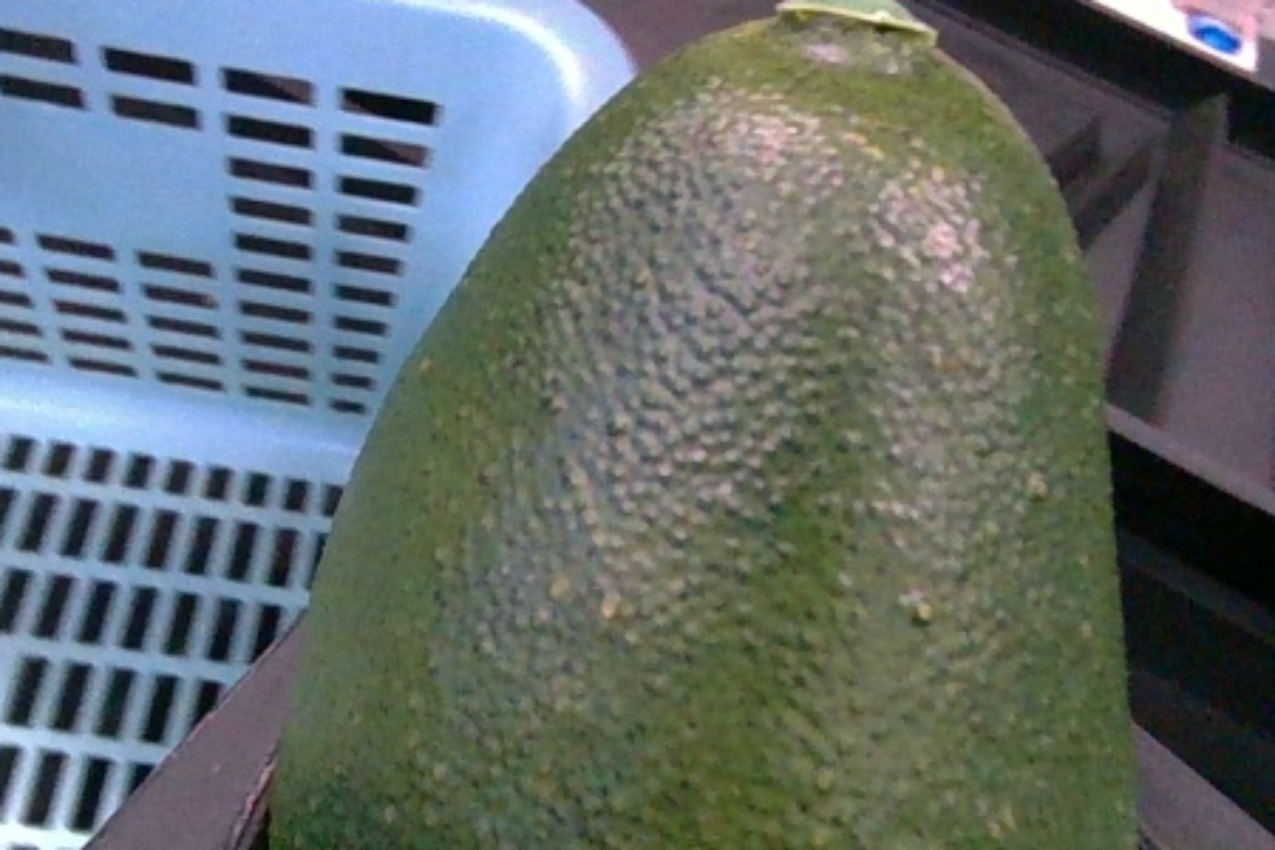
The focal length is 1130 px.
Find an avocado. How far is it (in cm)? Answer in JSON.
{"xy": [712, 712], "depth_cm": 5.9}
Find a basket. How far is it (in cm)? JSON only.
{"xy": [69, 199], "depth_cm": 32.2}
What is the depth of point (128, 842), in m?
0.067
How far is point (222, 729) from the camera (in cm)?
7.8
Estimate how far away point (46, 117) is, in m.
0.298
